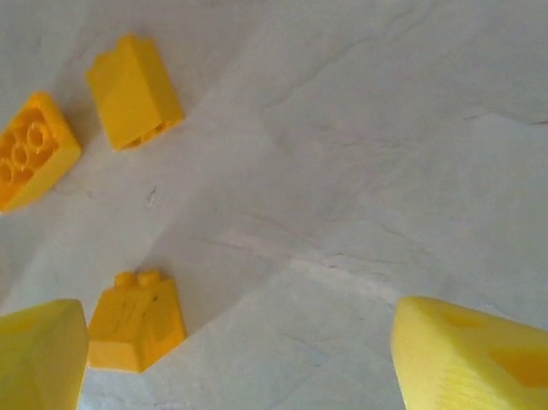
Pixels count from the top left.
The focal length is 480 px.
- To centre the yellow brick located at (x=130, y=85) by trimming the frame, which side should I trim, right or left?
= right
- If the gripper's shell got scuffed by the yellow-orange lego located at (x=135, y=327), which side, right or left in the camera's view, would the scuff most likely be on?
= left
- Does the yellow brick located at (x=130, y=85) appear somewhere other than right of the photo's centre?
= yes
